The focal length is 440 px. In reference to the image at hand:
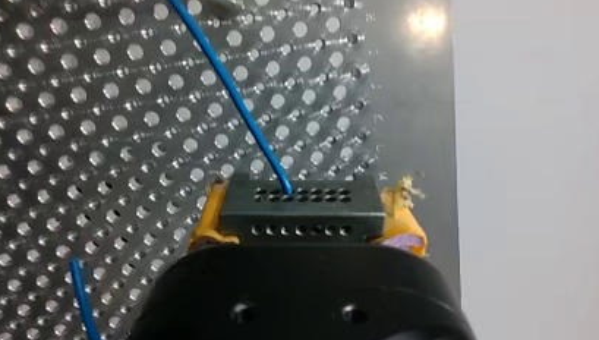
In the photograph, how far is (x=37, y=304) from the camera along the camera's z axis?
312mm

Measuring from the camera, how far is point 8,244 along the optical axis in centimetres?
29.8

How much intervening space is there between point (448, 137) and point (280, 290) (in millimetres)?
244

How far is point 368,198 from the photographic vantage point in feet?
0.384

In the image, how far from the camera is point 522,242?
32.1 centimetres

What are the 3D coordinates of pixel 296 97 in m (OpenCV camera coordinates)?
(-0.002, -0.046, 0.279)

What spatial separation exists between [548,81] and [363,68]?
4.85 inches

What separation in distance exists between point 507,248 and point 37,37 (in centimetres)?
34.1

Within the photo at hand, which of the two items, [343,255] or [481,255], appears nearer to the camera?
[343,255]

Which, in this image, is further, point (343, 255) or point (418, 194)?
point (418, 194)

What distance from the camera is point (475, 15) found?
10.74 inches

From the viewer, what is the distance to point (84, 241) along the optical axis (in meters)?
0.300

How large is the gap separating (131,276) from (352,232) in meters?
0.243

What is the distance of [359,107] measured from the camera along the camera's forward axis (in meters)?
0.283

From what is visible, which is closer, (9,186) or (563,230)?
(9,186)

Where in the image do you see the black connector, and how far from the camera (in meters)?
[299,208], 0.114 meters

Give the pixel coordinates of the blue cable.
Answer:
(233, 95)

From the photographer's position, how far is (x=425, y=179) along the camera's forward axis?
299 mm

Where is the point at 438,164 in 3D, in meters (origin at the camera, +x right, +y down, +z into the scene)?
(0.094, -0.003, 0.296)
